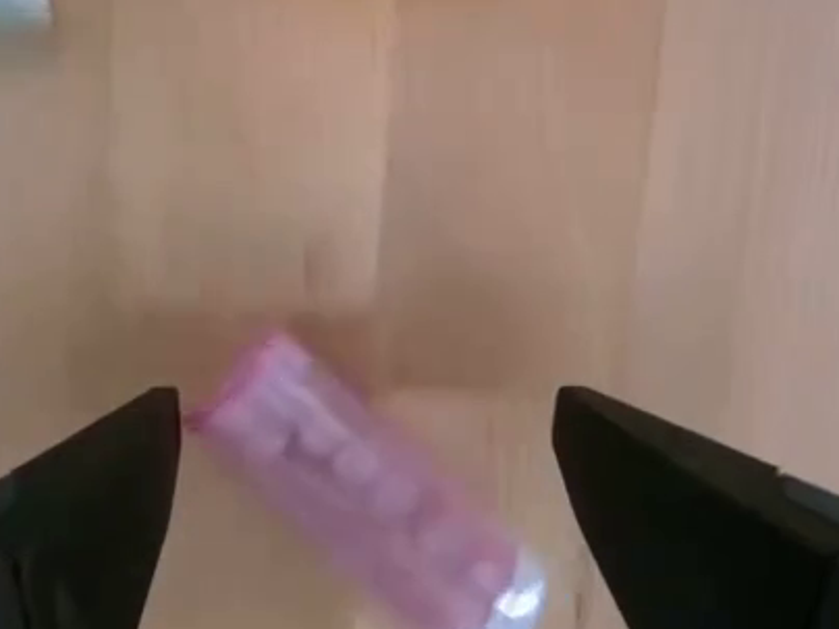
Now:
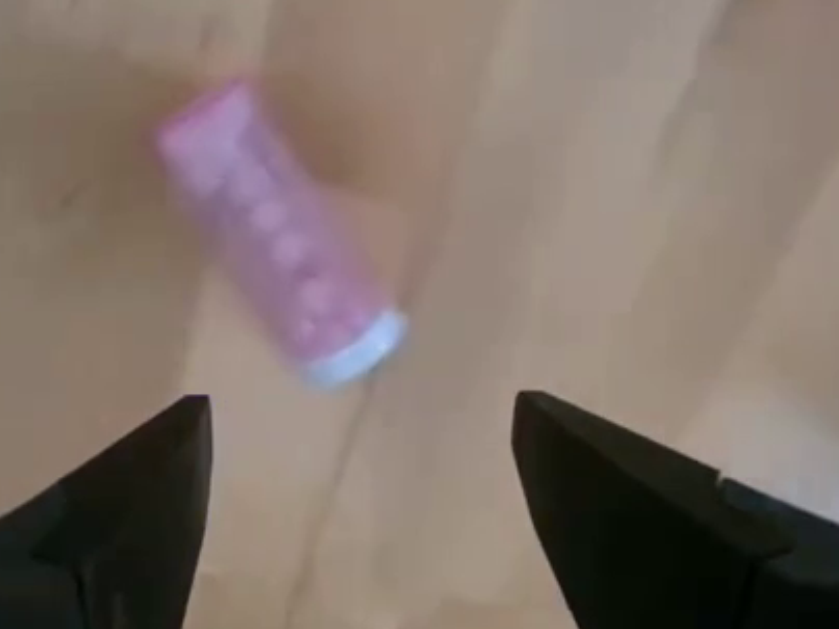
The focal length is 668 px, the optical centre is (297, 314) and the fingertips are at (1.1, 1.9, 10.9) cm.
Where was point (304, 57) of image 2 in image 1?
[424, 255]
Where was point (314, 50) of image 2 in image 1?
[436, 244]
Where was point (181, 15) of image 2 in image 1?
[278, 248]
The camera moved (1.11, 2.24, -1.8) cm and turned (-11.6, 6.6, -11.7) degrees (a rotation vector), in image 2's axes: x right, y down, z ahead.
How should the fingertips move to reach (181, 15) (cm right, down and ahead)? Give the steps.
Match in image 1: (278, 248)
Lens distortion: small
With the camera's turn undone = (278, 248) rotated by (11.6, -6.6, 11.7) degrees = (227, 95)
Shift in y = 95 - 15 = 80 px
Pixels from centre = 95 - 314 = -219 px
Depth = (focal length * move down - pixels from centre * move ahead) / shift = (668 * 2.24 - (-219) * (-1.8)) / 80 = (1496.32 - 394.2) / 80 = 1102.12 / 80 = 13.8 cm
Right of the camera = (x - centre x) * depth / focal length = (181 - 297) * 13.8 / 668 = -2.4 cm
Down from the camera = (y - centre y) * depth / focal length = (15 - 314) * 13.8 / 668 = -6.2 cm
Offset = (right, down, depth) - fingertips = (-2.4, -6.2, 13.8) - (1.1, 1.9, 10.9) = (-3.5, -8.1, 2.9) cm
Between the fingers? no
